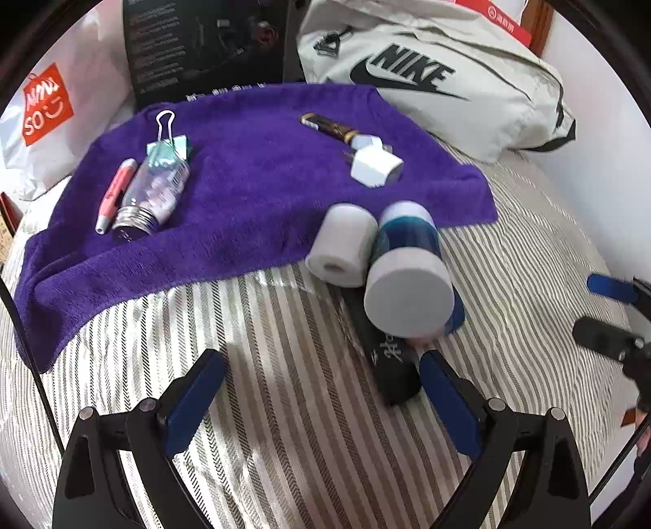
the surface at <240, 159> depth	18.4 cm
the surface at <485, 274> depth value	15.8 cm
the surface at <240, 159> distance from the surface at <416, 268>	17.2 cm
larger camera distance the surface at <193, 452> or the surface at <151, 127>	The surface at <151, 127>
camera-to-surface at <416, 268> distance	8.5 cm
